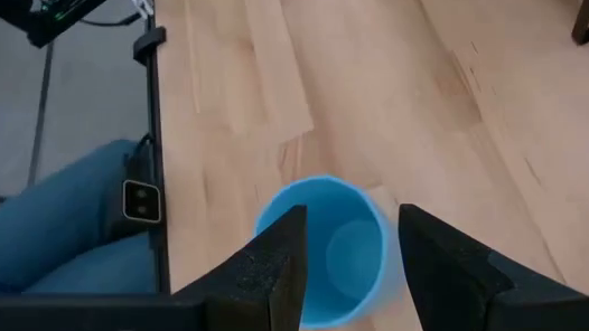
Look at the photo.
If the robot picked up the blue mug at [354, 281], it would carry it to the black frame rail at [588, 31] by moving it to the right in the frame.
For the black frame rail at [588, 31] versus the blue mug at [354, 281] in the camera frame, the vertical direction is up.
